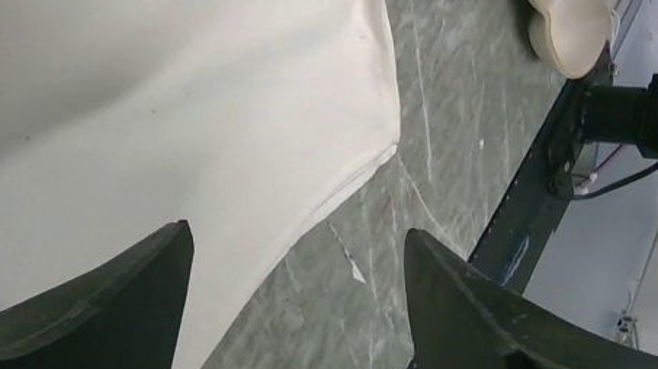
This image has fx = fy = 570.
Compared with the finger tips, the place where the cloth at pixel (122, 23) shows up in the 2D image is higher.
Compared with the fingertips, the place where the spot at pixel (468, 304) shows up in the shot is lower.
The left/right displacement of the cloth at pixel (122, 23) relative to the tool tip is 7.6 cm to the left.
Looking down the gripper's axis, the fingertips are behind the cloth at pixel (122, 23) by 11.4 cm.
